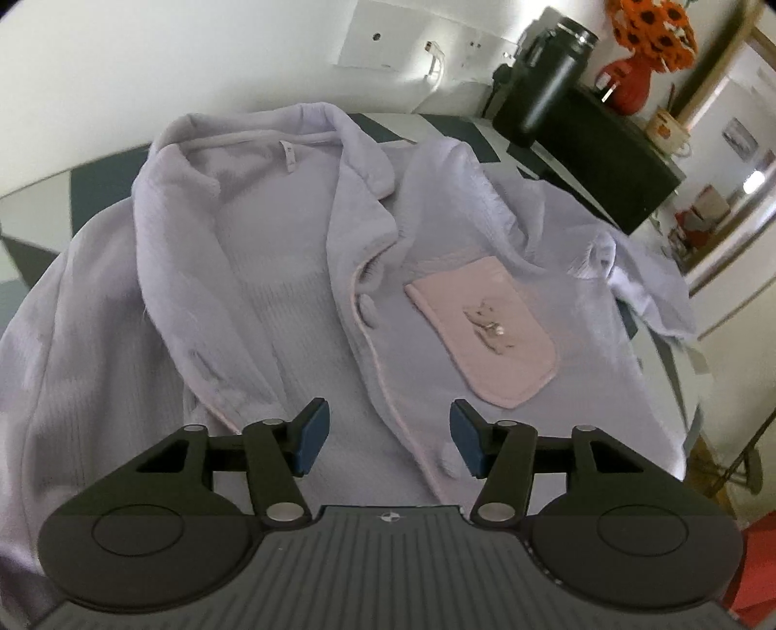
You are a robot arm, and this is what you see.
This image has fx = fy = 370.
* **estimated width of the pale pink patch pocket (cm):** 11.0
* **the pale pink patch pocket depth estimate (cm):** 25.2
